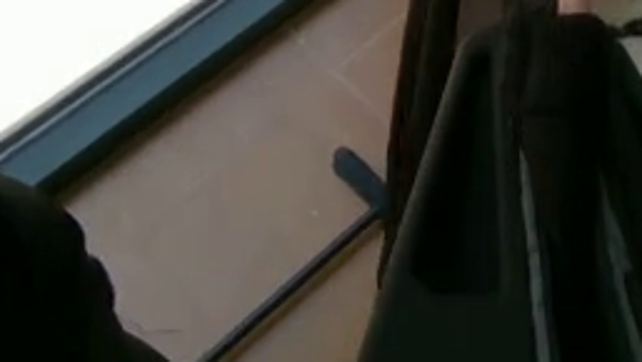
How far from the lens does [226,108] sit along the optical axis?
1.412 m

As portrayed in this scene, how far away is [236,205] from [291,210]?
87 millimetres

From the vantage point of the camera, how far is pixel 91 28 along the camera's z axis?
1.472 m

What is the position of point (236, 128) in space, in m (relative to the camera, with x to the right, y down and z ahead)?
(-0.135, -0.091, 1.394)

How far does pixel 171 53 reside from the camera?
1.426 metres

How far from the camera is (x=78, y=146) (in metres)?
1.370

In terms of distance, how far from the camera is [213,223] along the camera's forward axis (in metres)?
1.331

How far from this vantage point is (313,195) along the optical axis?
4.383 ft

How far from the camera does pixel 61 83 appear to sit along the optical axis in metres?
1.429

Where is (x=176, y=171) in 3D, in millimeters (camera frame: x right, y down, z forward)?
(-225, -20, 1372)

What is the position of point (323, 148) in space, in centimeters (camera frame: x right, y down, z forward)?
(0.8, -5.6, 136.7)

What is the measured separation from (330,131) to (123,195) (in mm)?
338

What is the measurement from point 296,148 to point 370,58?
21.3 centimetres

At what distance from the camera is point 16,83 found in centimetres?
141.9

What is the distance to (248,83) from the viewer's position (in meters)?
1.429

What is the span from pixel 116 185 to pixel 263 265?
275 mm
